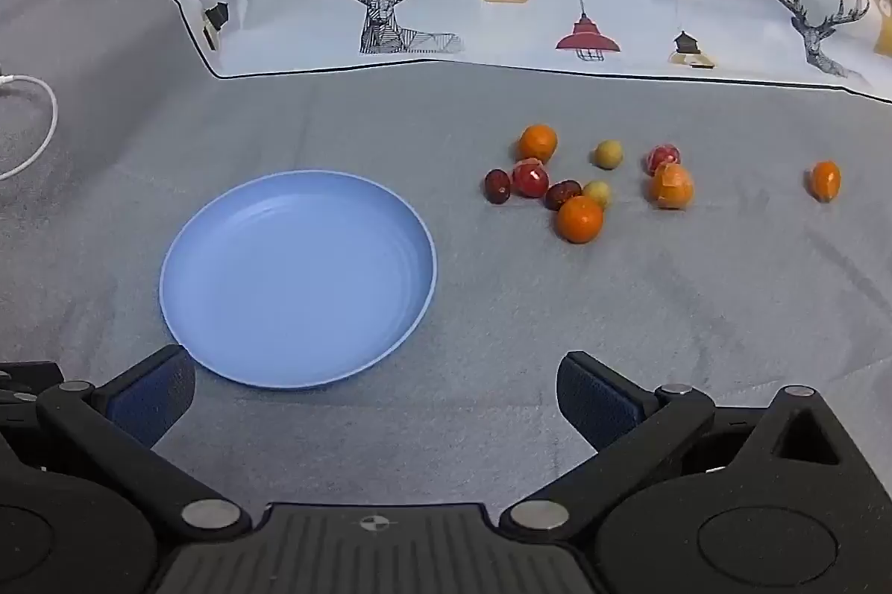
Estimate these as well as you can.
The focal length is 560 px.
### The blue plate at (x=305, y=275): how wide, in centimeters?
Maybe 20.0 centimeters.

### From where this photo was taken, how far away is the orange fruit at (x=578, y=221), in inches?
It's 16.3 inches away.

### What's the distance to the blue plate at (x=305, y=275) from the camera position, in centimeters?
Roughly 40.9 centimeters from the viewpoint.

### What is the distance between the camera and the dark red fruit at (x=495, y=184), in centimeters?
It's about 45.9 centimeters away.

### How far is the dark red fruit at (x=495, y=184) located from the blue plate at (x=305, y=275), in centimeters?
Roughly 17.5 centimeters.

